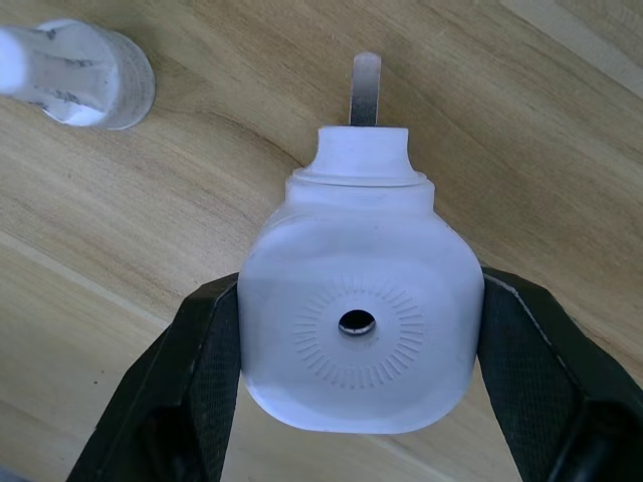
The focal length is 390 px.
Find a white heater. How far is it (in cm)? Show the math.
Pixel: (359, 319)
Endpoints: (361, 55), (361, 432)
Size in the image = 432 - 55 = 377 px
True size ≈ 9.5 cm
Distance from the camera = focal length · true size / size in the image = 390 · 9.5 / 377 = 9.8 cm
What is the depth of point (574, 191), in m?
0.12
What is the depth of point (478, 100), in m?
0.11
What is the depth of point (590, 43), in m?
0.11
